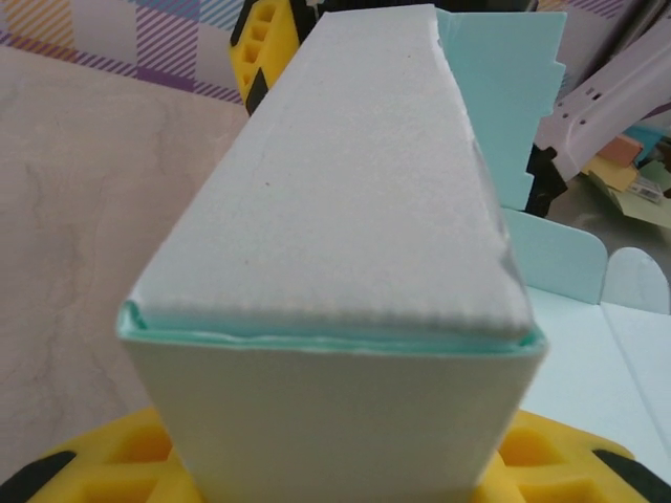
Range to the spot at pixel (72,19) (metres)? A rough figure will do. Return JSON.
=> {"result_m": 0.60}
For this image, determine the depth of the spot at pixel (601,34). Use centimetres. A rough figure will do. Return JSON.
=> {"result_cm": 61}
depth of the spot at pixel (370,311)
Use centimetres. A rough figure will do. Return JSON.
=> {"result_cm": 4}
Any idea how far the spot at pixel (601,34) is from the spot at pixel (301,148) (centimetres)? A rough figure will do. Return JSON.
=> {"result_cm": 76}
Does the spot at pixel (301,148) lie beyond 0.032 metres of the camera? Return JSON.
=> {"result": true}
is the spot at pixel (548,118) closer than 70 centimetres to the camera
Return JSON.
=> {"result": true}
